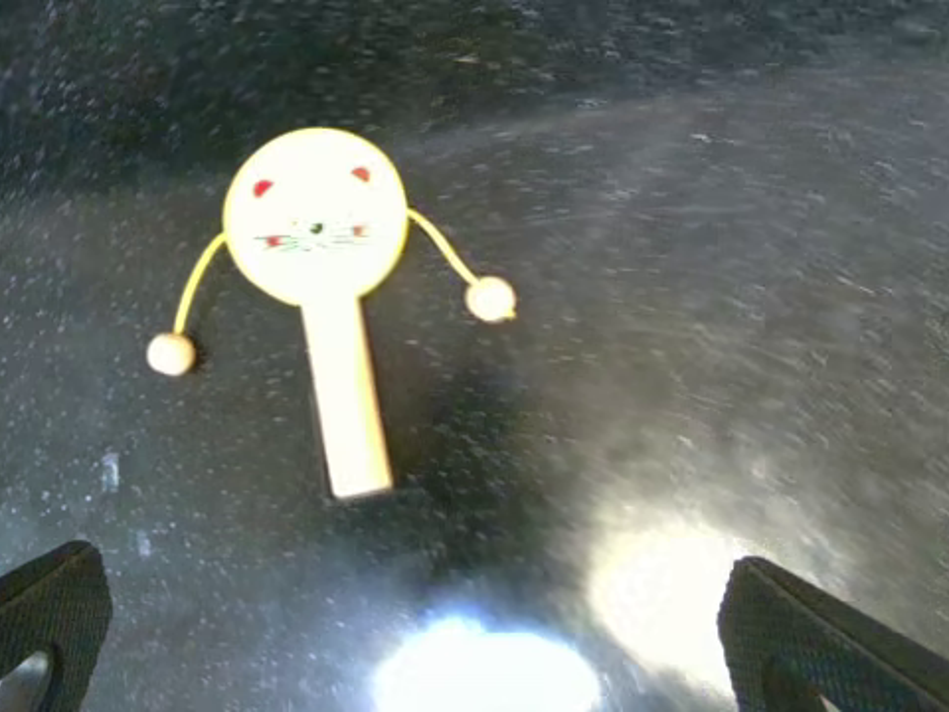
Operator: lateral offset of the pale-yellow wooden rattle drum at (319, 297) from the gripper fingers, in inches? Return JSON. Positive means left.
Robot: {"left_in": 1.0}
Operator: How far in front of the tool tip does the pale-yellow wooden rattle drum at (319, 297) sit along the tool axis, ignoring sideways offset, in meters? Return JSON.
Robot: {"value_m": 0.082}
